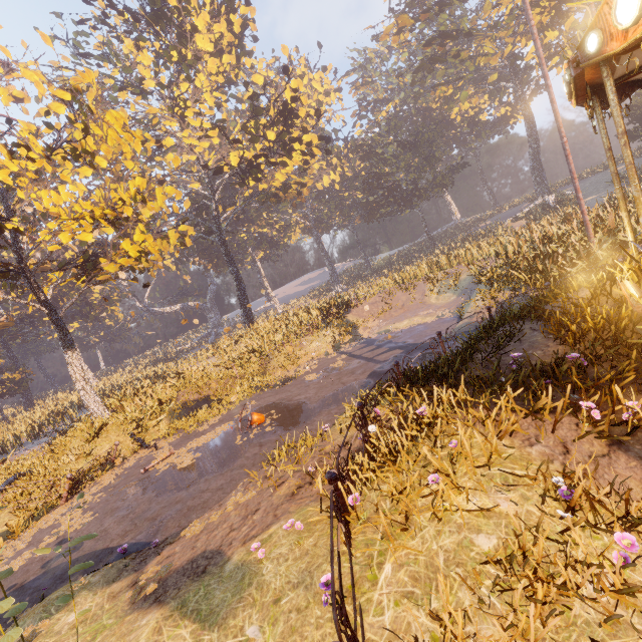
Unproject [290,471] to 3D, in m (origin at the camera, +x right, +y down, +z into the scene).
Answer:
(-0.64, 3.17, 6.73)

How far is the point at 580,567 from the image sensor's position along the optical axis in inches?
106

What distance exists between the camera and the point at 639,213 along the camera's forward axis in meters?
4.51

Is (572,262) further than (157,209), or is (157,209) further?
(157,209)

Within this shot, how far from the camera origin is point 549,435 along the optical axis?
4.01 metres

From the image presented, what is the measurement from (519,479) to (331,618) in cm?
242

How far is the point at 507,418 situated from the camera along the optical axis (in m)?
4.50

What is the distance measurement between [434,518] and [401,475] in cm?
55

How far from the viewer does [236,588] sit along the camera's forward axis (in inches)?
159

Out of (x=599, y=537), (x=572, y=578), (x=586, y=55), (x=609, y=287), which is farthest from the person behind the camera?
(x=609, y=287)

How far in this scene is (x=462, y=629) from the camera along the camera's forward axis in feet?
8.63

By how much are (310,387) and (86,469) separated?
8555 millimetres

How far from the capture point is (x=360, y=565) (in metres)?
3.50

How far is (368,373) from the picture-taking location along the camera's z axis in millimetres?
12070

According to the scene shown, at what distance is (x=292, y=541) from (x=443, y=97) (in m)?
55.7

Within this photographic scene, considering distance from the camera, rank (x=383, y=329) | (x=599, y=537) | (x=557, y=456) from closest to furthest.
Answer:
(x=599, y=537)
(x=557, y=456)
(x=383, y=329)

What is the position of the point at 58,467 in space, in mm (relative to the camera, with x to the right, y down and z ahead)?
(-9410, 5272, 11516)

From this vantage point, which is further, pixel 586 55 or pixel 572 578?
pixel 586 55

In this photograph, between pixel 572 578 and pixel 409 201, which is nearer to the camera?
pixel 572 578

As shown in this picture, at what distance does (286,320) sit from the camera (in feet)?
84.1

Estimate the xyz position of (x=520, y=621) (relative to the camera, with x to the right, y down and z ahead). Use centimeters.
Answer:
(157, 237, 254)

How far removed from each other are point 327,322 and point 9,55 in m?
17.1

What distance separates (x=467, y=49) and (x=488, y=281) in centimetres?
3158
